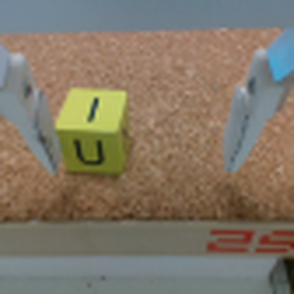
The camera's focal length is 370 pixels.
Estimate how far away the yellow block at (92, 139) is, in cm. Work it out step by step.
Actual span ≈ 4.2 cm
Opposite edges: (92, 92), (92, 169)
Apparent span = 169 − 92 = 77 px
Depth = focal length × actual span / apparent span = 370 × 4.2 / 77 = 20.2 cm
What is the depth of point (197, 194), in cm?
20.4
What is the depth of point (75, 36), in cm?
31.3
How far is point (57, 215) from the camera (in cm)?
19.7
